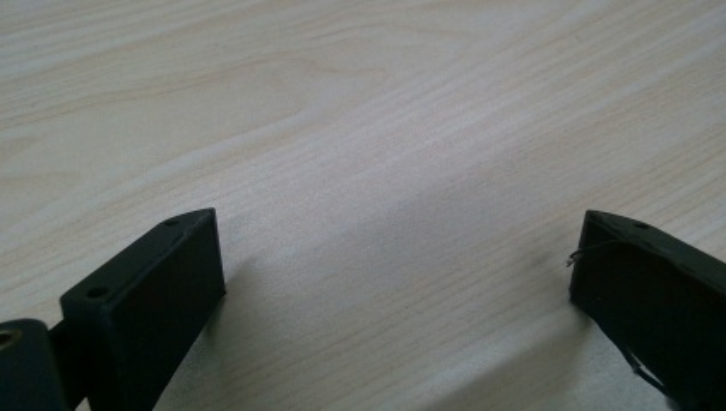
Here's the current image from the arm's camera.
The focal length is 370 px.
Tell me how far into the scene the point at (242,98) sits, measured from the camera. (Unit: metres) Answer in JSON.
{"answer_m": 0.129}
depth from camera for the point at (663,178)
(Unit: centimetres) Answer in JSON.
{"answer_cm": 11.5}
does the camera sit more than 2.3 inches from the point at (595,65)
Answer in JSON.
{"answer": true}
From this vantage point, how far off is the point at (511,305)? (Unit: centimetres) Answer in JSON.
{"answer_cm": 9.9}
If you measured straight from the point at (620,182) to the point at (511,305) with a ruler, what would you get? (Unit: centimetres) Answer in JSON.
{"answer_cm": 5.5}
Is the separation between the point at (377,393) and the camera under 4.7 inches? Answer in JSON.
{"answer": true}
